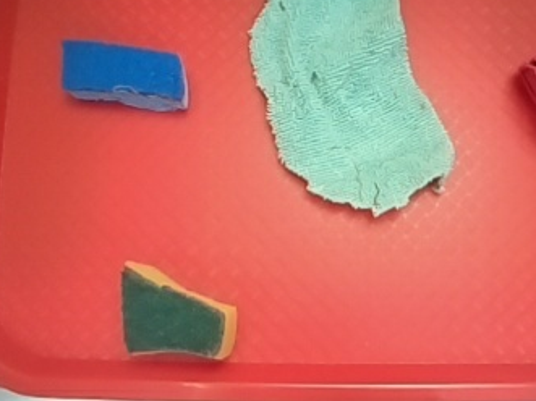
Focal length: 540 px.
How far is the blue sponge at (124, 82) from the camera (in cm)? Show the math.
Physical size ≈ 3.1 cm
Endpoints: (121, 105), (130, 45)
Size in pixels = sqrt((130 - 121)^2 + (105 - 45)^2) = 61 px
Distance from the camera = focal length * physical size / size in pixels = 540 * 3.1 / 61 = 27.4 cm
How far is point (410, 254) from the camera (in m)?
0.284
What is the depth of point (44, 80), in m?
0.292
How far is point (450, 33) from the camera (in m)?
0.295
